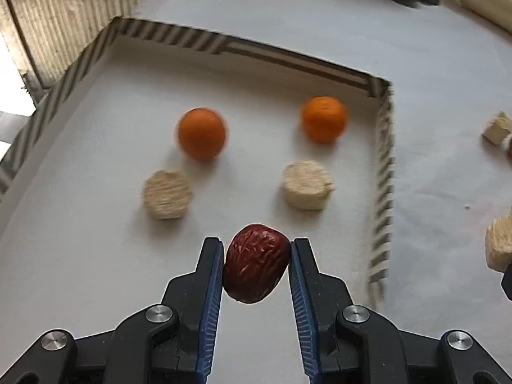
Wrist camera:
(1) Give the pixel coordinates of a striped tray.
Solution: (381, 161)
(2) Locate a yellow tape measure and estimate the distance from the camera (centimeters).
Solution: I can't find the yellow tape measure in this picture.
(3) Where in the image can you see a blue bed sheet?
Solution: I can't answer that: there isn't a blue bed sheet in the photo.
